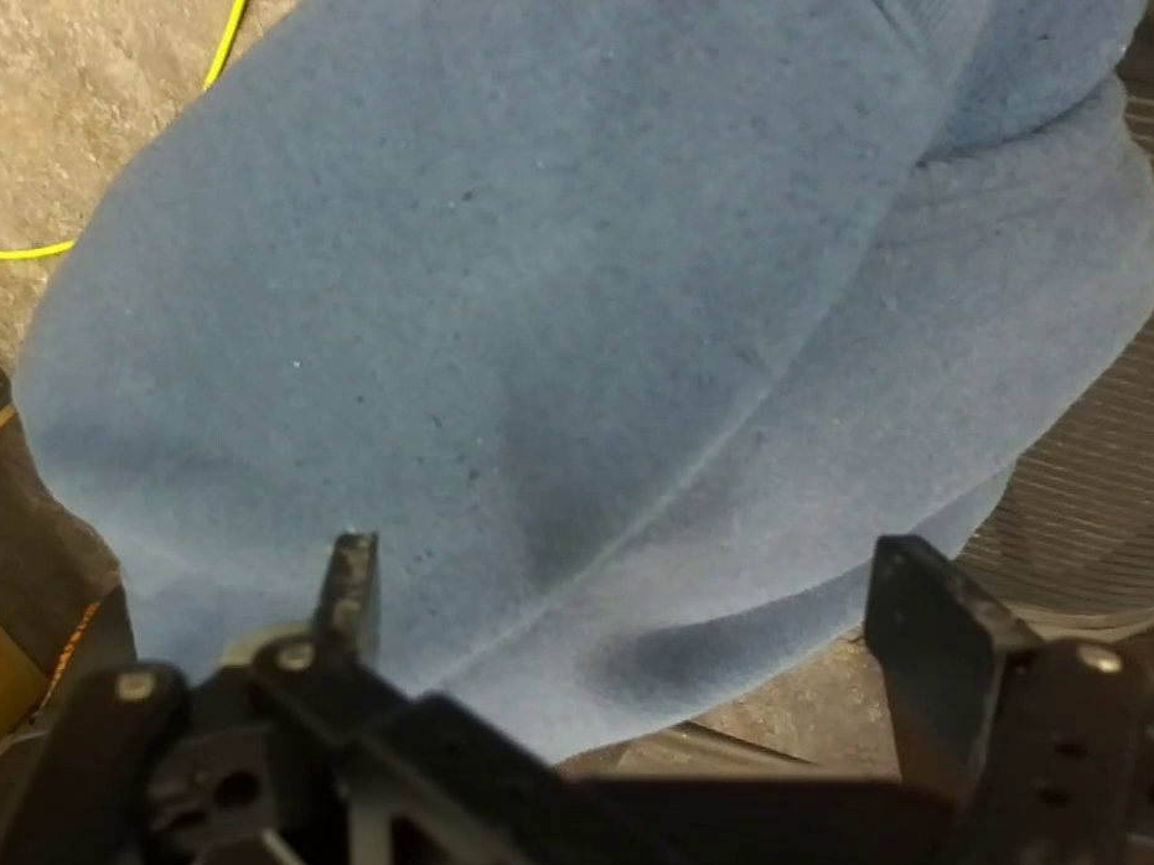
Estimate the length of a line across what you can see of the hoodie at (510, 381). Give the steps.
Real size ≈ 30.4 cm
Edges: (14, 381), (1093, 381)
Size in pixels = 1093 - 14 = 1079 px
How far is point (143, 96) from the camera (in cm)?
112.5
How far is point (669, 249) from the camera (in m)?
0.16
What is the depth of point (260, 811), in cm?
11.6
